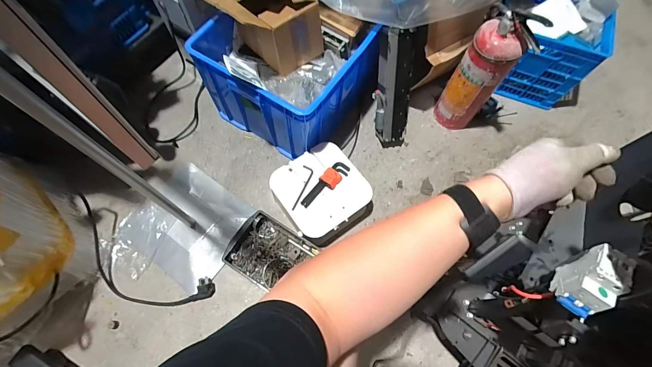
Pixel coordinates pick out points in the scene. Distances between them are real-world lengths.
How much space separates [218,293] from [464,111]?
952 millimetres

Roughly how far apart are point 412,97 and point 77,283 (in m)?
1.209

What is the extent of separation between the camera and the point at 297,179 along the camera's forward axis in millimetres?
889

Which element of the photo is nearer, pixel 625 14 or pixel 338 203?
pixel 338 203

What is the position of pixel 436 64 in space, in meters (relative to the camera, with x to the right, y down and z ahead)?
(0.334, -0.358, 0.916)

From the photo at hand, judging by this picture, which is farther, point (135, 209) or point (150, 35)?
point (150, 35)

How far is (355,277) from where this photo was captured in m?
0.299

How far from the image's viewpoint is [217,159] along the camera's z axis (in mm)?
1036

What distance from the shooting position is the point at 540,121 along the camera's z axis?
110.7cm

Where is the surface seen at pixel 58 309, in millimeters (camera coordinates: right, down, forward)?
(-704, 332, 801)

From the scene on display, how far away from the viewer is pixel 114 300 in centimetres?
83.8

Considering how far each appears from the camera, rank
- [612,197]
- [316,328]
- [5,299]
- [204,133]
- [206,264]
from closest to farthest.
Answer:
1. [316,328]
2. [612,197]
3. [5,299]
4. [206,264]
5. [204,133]

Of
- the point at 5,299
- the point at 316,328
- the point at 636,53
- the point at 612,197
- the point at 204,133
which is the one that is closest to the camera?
the point at 316,328

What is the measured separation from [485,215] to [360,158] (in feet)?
2.451

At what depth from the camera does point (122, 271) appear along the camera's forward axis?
87.4 centimetres

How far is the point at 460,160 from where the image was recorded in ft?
3.447

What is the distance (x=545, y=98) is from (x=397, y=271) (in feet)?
3.831

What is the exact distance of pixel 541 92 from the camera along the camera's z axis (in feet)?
3.614

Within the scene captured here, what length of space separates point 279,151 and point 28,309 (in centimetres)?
75.2

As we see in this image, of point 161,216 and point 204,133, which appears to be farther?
point 204,133

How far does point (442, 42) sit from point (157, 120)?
1000 mm

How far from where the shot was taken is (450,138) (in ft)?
3.571

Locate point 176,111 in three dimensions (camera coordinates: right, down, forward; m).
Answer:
(-0.556, -0.267, 1.130)
